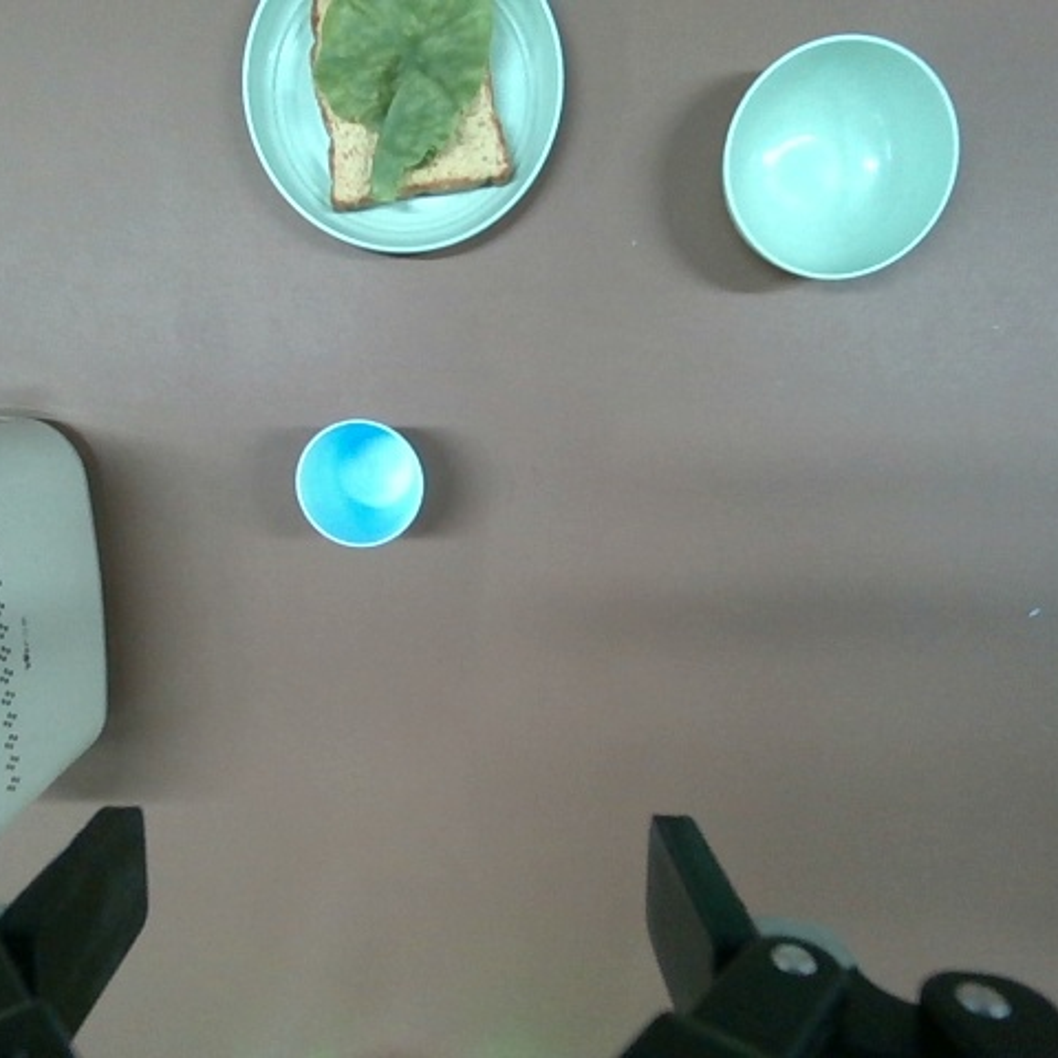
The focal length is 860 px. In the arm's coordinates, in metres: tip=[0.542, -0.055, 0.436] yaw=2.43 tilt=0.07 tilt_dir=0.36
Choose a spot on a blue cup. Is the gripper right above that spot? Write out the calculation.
Blue cup: pixel (360, 479)
Spot straight below the gripper: (460, 531)
Offset right in the image ≈ -0.067 m
Offset up in the image ≈ 0.038 m
Image right, in the arm's axes = (cos(yaw), sin(yaw)) = (cos(2.43), sin(2.43)) = (-0.757, 0.653)
Image up, in the arm's axes = (-sin(yaw), cos(yaw)) = (-0.653, -0.757)
Move = offset right × image right + offset up × image up = -0.067 × (-0.757, 0.653) + 0.038 × (-0.653, -0.757) = (0.026, -0.073) m
New position = tip + move = (0.542, -0.055) + (0.026, -0.073) = (0.568, -0.128) m
Length of the move = √(0.026² + (-0.073)²) = 0.077 m
Lined up (within 0.02 m)? 0.077 ≥ 0.02, so no
